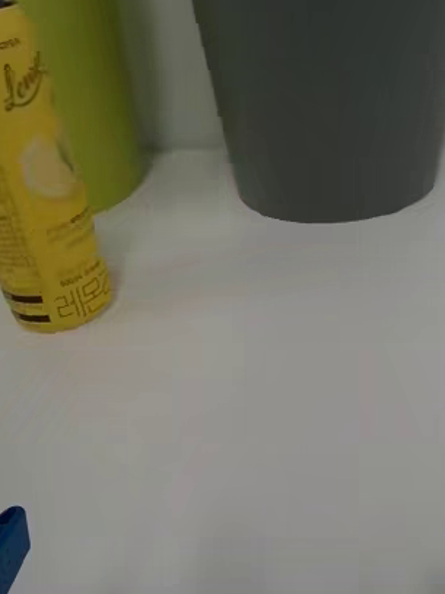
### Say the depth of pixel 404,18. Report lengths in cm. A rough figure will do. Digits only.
34

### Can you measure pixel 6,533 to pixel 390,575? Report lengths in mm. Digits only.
126

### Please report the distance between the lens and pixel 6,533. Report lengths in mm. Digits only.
132

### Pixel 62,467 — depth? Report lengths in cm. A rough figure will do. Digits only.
25

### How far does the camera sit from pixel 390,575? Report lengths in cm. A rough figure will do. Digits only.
18

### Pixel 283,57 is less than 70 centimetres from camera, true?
yes

